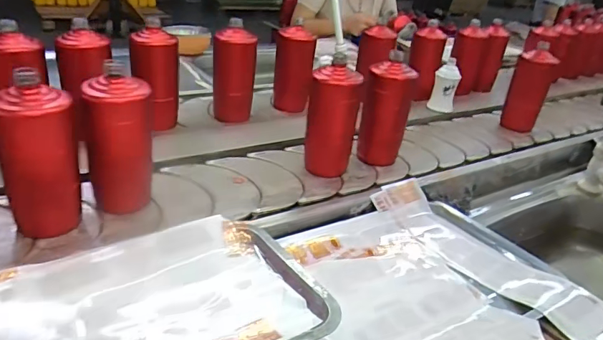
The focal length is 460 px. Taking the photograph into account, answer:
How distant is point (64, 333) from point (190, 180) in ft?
1.114

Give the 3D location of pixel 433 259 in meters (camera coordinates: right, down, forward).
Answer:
(0.177, 0.119, 0.618)

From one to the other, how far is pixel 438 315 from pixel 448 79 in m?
0.652

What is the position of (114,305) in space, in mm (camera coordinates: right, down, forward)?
(-173, 125, 427)

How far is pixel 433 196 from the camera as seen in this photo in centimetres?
72.9

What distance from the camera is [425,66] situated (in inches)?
42.10

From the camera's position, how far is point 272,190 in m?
0.708

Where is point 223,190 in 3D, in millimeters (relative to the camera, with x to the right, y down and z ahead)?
(-118, 31, 694)

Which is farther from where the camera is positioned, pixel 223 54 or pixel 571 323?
pixel 223 54

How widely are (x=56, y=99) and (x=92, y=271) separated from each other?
0.643 feet

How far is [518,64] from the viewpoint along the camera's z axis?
101.1 cm

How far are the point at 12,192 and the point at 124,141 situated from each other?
0.446 ft

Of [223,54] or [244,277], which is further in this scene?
[223,54]

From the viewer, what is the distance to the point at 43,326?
39.3cm

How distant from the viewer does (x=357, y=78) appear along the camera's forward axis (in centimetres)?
70.5

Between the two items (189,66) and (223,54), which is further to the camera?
(189,66)

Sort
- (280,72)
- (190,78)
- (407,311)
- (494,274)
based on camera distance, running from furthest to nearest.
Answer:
(190,78)
(280,72)
(494,274)
(407,311)

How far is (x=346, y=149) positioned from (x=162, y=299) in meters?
0.409

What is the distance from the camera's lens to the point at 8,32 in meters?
0.672

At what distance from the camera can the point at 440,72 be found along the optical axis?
41.04 inches

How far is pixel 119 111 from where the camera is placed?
0.566 m

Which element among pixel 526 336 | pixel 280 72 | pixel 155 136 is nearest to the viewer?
pixel 526 336

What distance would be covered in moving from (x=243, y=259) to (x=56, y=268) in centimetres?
18.8
